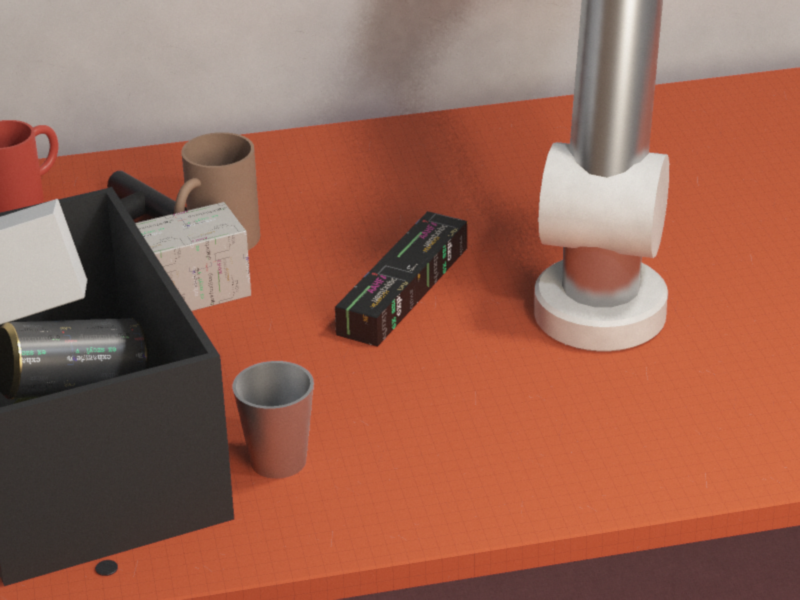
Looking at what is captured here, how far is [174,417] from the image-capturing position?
5.259 ft

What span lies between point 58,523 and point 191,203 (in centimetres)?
50.1

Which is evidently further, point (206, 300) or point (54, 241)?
point (206, 300)

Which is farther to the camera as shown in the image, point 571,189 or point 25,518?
point 571,189

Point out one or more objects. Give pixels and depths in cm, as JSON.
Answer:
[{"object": "can", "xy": [68, 354], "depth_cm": 168.7}, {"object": "cup", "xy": [275, 416], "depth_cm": 168.1}]

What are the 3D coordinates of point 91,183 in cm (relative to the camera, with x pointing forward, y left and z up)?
(217.0, 33.8, 12.8)

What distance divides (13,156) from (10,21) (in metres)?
0.244

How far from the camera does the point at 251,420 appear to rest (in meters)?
1.691

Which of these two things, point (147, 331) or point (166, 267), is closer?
point (147, 331)

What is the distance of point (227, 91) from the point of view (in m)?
2.355

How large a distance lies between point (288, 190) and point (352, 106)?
28.6cm

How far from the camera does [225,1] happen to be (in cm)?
229.3

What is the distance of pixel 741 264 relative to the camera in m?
2.004

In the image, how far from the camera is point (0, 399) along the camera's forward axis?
1.832 metres

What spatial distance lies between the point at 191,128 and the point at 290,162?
0.221 meters

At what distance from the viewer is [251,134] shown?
7.400 ft

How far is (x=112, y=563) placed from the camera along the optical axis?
64.45 inches

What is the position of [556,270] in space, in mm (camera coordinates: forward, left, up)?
(1937, -153, 29)
